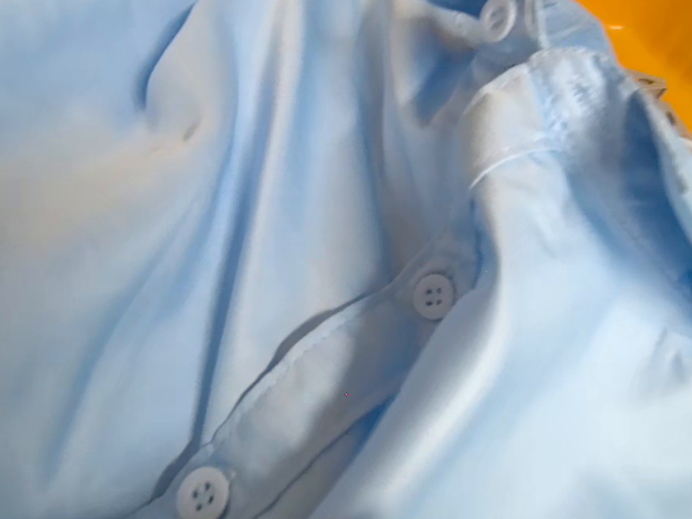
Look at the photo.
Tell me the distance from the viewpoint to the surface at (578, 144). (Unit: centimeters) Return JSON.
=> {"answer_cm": 14.3}
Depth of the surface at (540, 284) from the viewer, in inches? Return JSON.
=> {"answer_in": 5.2}
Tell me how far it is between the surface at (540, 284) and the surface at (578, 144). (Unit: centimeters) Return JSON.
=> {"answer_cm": 3.9}
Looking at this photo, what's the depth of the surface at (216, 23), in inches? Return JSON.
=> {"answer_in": 7.0}
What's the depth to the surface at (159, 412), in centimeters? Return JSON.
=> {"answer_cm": 13.5}
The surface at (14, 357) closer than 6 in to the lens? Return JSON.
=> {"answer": true}
